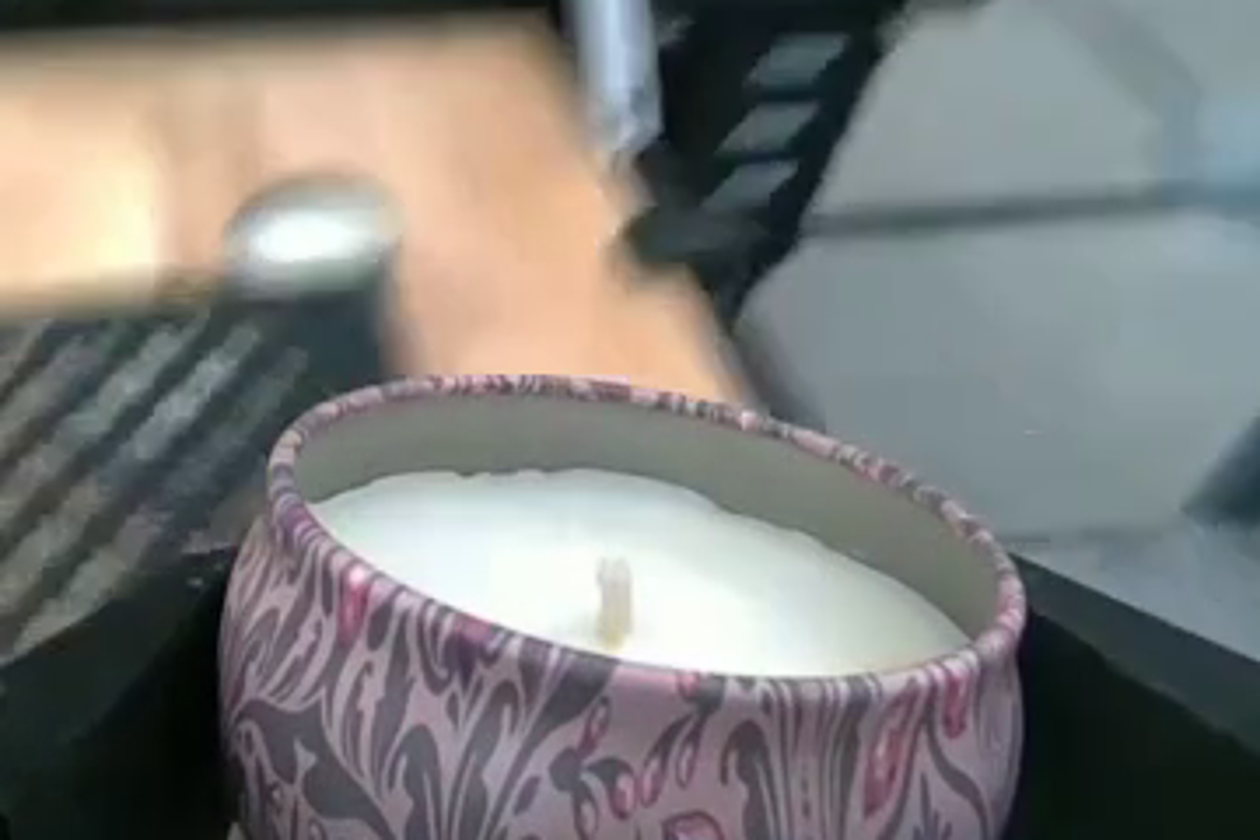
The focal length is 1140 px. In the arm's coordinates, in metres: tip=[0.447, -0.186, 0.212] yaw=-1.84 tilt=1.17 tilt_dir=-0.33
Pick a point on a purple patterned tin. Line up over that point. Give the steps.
Purple patterned tin: pixel (614, 705)
Going straight down, the gripper lands at: (603, 595)
Gap right in the picture ~ -0.007 m
Gap up in the picture ~ -0.030 m
Picture right, in the arm's axes = (cos(yaw), sin(yaw)) = (cos(-1.84), sin(-1.84)) = (-0.266, -0.964)
Picture up, in the arm's axes = (-sin(yaw), cos(yaw)) = (0.964, -0.266)
Move = gap right * picture right + gap up * picture up = -0.007 * (-0.266, -0.964) + (-0.030) * (0.964, -0.266) = (-0.027, 0.015) m
Goal = tip + move = (0.447, -0.186) + (-0.027, 0.015) = (0.420, -0.171) m
Length of the move = sqrt((-0.027)**2 + 0.015**2) = 0.031 m
Lined up to begin with (within 0.02 m)? 0.031 >= 0.02, so no
